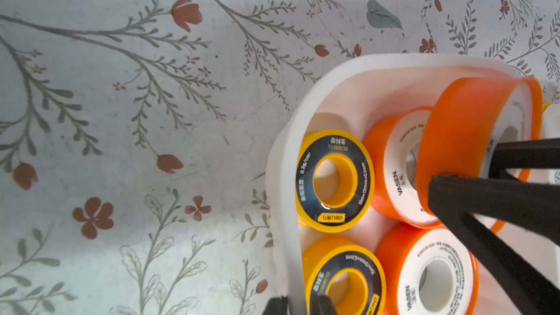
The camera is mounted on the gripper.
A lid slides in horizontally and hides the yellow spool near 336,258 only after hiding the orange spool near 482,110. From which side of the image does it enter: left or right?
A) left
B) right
B
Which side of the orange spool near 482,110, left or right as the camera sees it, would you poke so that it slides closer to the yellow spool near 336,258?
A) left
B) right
B
